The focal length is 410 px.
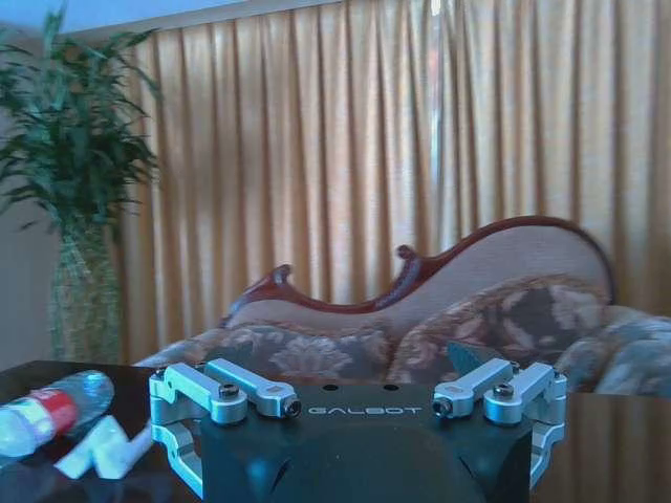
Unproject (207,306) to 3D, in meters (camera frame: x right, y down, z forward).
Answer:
(-0.794, 0.335, 2.621)

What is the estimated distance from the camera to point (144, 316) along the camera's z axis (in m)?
2.696

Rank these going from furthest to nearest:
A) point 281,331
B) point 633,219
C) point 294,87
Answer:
point 294,87 > point 633,219 > point 281,331

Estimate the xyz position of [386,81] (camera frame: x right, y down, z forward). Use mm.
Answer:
(308, -969, 2285)

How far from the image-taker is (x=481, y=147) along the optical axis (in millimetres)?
2216

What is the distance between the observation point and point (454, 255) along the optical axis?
1.754m

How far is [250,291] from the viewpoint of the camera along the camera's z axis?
6.432 feet

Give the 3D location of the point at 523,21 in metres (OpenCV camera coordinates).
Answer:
(1.014, -1.228, 2.142)

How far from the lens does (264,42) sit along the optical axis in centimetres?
243.8

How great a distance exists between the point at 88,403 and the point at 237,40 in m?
2.476

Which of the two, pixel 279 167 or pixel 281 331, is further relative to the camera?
pixel 279 167

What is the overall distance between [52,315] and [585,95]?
2.884 meters

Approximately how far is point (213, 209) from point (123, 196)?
0.583 metres

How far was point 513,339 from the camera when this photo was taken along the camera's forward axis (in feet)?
4.648

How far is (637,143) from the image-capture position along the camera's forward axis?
204.1cm

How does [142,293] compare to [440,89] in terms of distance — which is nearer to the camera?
[440,89]

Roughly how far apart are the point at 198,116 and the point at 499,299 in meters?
2.073

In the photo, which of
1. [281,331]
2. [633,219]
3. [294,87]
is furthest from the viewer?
[294,87]

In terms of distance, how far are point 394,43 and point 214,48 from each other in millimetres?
1104

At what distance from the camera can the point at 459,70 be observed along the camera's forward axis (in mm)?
2210

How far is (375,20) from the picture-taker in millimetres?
2285

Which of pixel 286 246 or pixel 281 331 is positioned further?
pixel 286 246

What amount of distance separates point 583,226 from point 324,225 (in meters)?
1.375
